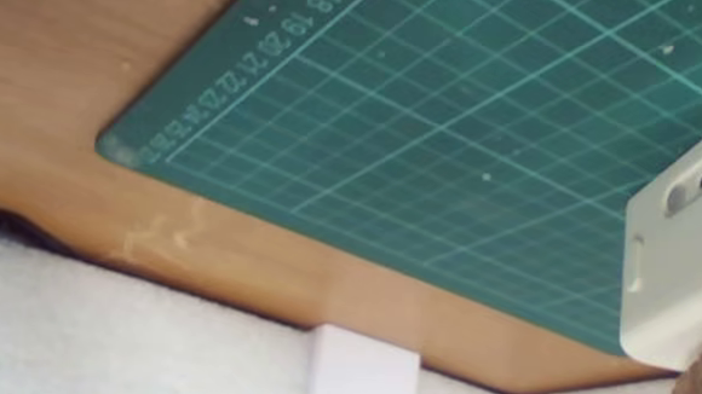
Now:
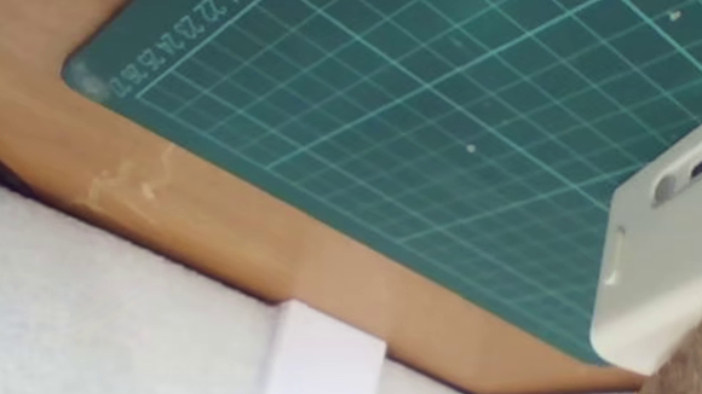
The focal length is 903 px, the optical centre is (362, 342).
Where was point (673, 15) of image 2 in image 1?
[666, 48]
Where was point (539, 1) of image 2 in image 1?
[539, 48]
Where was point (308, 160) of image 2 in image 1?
[332, 200]
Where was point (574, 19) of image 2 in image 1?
[573, 60]
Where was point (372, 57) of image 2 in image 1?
[386, 108]
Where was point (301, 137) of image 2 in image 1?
[324, 181]
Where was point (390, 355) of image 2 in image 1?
[425, 366]
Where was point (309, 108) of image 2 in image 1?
[330, 154]
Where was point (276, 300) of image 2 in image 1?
[310, 326]
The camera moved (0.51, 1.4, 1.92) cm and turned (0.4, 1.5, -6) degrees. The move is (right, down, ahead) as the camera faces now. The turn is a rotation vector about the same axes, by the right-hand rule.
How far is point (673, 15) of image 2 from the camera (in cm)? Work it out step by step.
In image 1: (666, 48)
Lens distortion: small
Without the rotation = (666, 48) rotated by (-0.4, -1.5, 6) degrees = (668, 89)
Parallax in y = 89 - 15 = 74 px
Pixels from centre = 89 - 342 = -253 px
Depth = (focal length * move down - pixels from centre * move ahead) / parallax = (903 * 1.4 - (-253) * 1.92) / 74 = (1264.2 - (-485.76)) / 74 = 1749.96 / 74 = 23.6 cm
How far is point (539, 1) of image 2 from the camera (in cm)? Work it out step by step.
In image 1: (539, 48)
Lens distortion: small
Without the rotation = (539, 48) rotated by (-0.4, -1.5, 6) degrees = (543, 75)
Parallax in y = 75 - 1 = 74 px
Pixels from centre = 75 - 342 = -267 px
Depth = (focal length * move down - pixels from centre * move ahead) / parallax = (903 * 1.4 - (-267) * 1.92) / 74 = (1264.2 - (-512.64)) / 74 = 1776.84 / 74 = 24.0 cm
